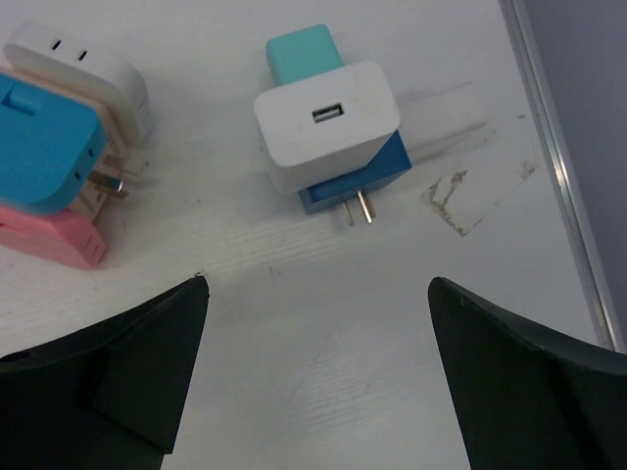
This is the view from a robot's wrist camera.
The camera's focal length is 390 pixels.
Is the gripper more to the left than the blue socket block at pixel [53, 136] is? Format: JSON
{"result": false}
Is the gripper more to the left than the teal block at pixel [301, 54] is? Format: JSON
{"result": false}
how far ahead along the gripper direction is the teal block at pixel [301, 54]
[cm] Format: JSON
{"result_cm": 15}
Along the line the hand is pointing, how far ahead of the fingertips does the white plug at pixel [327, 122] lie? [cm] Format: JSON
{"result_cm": 5}
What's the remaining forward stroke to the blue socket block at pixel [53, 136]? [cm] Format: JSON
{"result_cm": 6}
